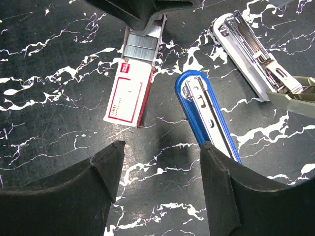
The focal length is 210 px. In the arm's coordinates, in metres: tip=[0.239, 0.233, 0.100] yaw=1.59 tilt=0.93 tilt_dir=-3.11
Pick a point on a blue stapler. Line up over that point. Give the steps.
Blue stapler: pixel (205, 115)
Spot straight below the gripper: (164, 140)
Error right in the picture ≈ 0.040 m
Error up in the picture ≈ 0.024 m
Picture right, in the arm's axes = (cos(yaw), sin(yaw)) = (cos(1.59), sin(1.59)) = (-0.019, 1.000)
Picture up, in the arm's axes = (-sin(yaw), cos(yaw)) = (-1.000, -0.019)
Move = error right × picture right + error up × picture up = 0.040 × (-0.019, 1.000) + 0.024 × (-1.000, -0.019) = (-0.025, 0.040) m
Goal = tip + move = (0.239, 0.233) + (-0.025, 0.040) = (0.214, 0.273) m
Length of the move = √((-0.025)² + 0.040²) = 0.047 m
Lined up before the move (within 0.02 m)? 0.047 ≥ 0.02, so no
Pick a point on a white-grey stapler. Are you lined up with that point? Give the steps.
White-grey stapler: pixel (278, 79)
Spot straight below the gripper: (164, 140)
Error right in the picture ≈ 0.108 m
Error up in the picture ≈ 0.058 m
Picture right, in the arm's axes = (cos(yaw), sin(yaw)) = (cos(1.59), sin(1.59)) = (-0.019, 1.000)
Picture up, in the arm's axes = (-sin(yaw), cos(yaw)) = (-1.000, -0.019)
Move = error right × picture right + error up × picture up = 0.108 × (-0.019, 1.000) + 0.058 × (-1.000, -0.019) = (-0.060, 0.107) m
Goal = tip + move = (0.239, 0.233) + (-0.060, 0.107) = (0.179, 0.340) m
Length of the move = √((-0.060)² + 0.107²) = 0.123 m
Lined up (within 0.02 m)? 0.123 ≥ 0.02, so no
